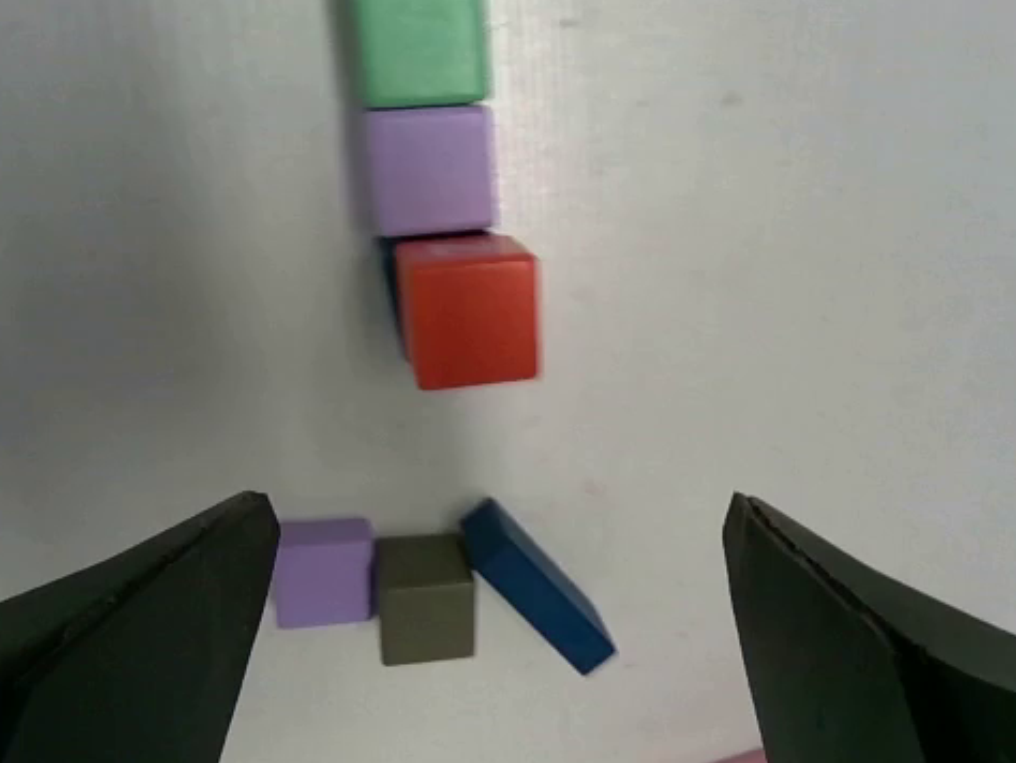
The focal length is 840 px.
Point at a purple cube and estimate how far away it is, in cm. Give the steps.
Pixel: (431, 166)
Edges: (427, 110), (434, 232)
Size in pixels = √((434 - 427)² + (232 - 110)²) = 122 px
Actual size ≈ 2.9 cm
Distance from the camera = focal length · actual size / size in pixels = 840 · 2.9 / 122 = 20.0 cm
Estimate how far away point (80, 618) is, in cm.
8.9
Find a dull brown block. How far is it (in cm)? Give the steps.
Pixel: (427, 588)
Edges: (421, 537), (432, 661)
Size in pixels = √((432 - 421)² + (661 - 537)²) = 124 px
Actual size ≈ 3.8 cm
Distance from the camera = focal length · actual size / size in pixels = 840 · 3.8 / 124 = 25.7 cm
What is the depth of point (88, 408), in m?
0.235
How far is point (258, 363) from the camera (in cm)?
24.1
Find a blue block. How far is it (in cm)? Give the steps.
Pixel: (506, 558)
Edges: (466, 517), (607, 658)
Size in pixels = √((607 - 466)² + (658 - 517)²) = 199 px
Actual size ≈ 6.5 cm
Distance from the camera = focal length · actual size / size in pixels = 840 · 6.5 / 199 = 27.4 cm
